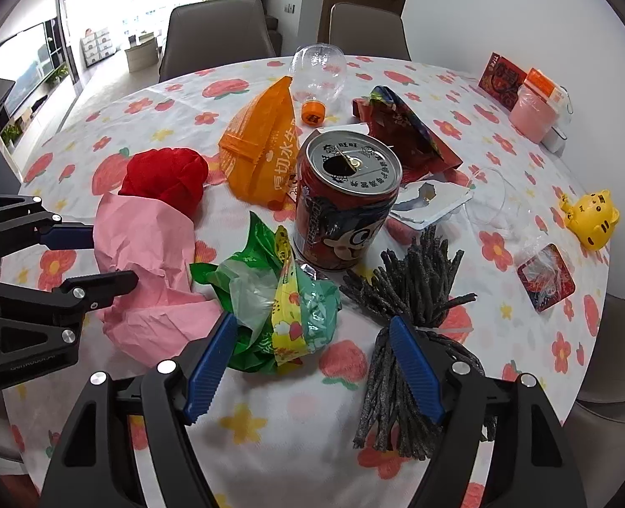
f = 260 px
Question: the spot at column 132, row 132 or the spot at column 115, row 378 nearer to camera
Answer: The spot at column 115, row 378.

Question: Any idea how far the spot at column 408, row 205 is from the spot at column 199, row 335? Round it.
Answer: Roughly 20 centimetres.

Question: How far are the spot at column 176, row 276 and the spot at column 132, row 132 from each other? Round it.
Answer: Roughly 27 centimetres.

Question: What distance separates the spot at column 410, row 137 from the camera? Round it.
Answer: Roughly 23 centimetres.

